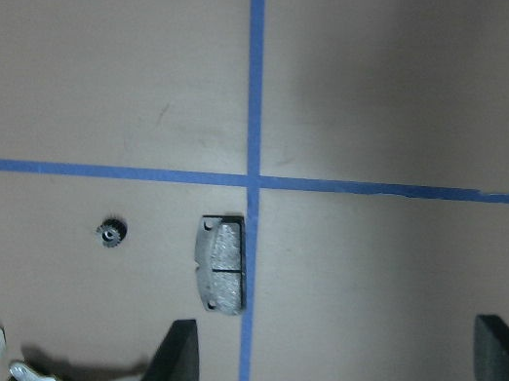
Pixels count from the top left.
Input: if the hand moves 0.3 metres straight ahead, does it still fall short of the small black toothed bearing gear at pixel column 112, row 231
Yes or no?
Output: No.
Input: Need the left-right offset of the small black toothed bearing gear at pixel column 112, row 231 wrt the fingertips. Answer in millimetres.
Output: Left 162 millimetres.
